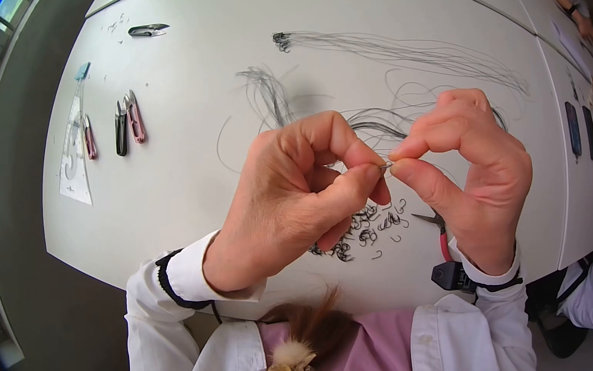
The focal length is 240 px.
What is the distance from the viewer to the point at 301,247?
11.6cm

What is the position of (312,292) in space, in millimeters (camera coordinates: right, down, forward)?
(18, 133, 274)

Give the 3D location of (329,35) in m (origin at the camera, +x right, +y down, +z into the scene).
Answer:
(0.043, -0.209, 0.283)

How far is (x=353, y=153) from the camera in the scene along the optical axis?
0.121 m

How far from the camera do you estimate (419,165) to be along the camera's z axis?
10.7 cm

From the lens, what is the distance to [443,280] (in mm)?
210

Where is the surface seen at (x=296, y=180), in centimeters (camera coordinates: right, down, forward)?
(0.0, -0.3, 12.1)

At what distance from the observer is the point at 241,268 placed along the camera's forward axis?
0.113 m

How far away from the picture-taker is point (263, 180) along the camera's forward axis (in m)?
0.115

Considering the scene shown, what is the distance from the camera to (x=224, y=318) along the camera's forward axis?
0.922 feet

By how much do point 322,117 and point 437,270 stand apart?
0.218 m

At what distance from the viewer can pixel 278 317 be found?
264 mm

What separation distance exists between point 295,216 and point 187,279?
89 mm

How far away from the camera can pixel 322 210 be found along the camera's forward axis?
10.9cm

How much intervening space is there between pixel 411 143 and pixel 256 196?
8.1 cm
